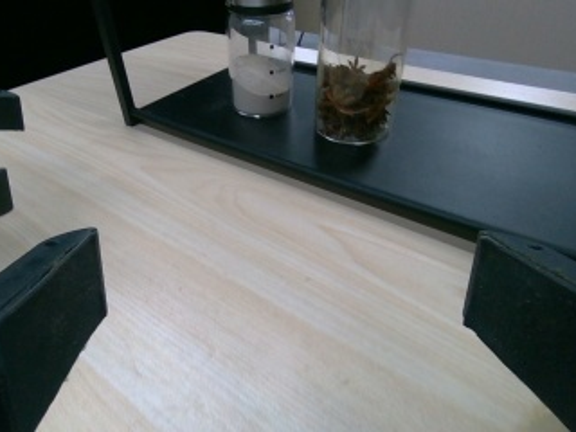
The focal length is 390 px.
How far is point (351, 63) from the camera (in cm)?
28.2
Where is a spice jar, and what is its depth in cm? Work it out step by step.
Position in the image: (261, 18)
Edge pixels: (229, 59), (292, 59)
Apparent size = 292 - 229 = 63 px
Real size ≈ 5.5 cm
Distance from the camera = focal length · real size / apparent size = 390 · 5.5 / 63 = 34.0 cm
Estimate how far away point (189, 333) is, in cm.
19.5
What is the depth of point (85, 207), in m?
0.280
